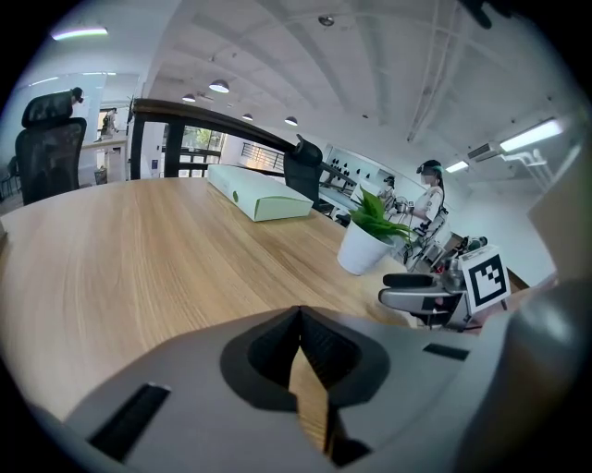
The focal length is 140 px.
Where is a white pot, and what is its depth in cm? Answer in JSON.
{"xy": [361, 251], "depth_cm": 25.5}
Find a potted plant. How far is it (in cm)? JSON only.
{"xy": [371, 236], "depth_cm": 23.5}
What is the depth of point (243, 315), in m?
0.14
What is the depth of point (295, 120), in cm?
431.6
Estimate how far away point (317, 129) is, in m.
4.66
